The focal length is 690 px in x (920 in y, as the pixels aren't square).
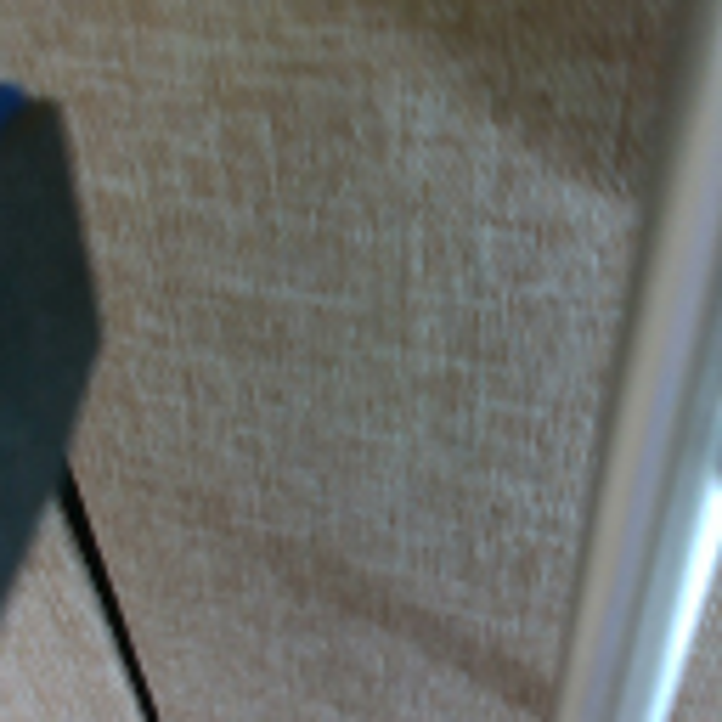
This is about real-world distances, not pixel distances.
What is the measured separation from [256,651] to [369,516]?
0.04m

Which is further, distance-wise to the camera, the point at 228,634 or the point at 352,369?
the point at 228,634

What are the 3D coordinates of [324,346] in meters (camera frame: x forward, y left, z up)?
(0.105, 0.006, 0.001)

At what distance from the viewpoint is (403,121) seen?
0.09 meters

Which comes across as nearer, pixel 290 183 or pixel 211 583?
pixel 290 183

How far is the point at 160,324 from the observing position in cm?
11.1

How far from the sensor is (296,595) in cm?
13.5

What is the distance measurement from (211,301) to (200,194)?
1.4 centimetres

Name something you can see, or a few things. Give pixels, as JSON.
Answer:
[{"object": "pale silver bar", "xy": [645, 425]}]

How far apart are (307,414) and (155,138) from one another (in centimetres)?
3.9

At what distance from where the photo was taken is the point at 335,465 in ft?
0.38

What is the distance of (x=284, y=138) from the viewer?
0.09 metres

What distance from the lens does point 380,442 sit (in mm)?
112

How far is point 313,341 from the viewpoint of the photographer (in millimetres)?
105

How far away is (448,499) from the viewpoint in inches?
4.48

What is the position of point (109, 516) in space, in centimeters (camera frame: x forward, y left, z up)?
(13.7, 4.9, -2.3)

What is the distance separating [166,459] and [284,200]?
4.9cm

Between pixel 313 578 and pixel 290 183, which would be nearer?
pixel 290 183
